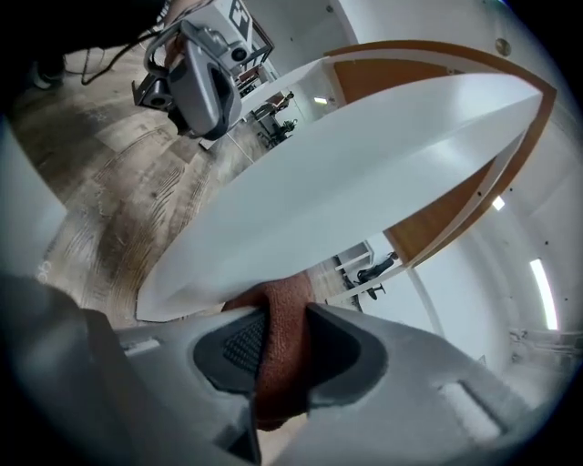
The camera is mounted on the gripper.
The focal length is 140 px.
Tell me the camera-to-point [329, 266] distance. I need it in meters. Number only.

1.96

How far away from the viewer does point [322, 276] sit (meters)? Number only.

1.36

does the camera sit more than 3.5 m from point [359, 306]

no

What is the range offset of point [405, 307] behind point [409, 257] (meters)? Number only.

1.36

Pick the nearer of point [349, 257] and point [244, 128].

point [244, 128]

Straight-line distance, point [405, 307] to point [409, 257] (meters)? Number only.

2.41

